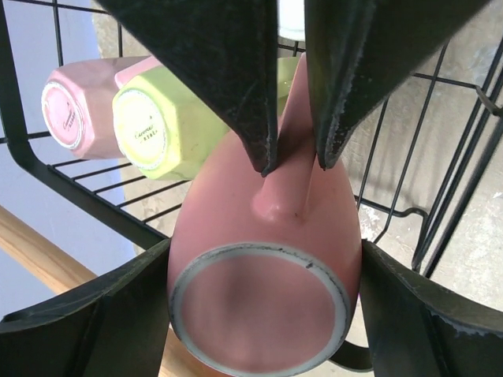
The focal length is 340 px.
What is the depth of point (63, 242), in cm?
43.2
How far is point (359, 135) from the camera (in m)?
0.272
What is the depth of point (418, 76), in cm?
23.5
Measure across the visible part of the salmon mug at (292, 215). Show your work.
Actual span ≈ 5.8 cm
Edge pixels: (179, 215), (357, 215)
Span in pixels = 357 - 179 = 178 px
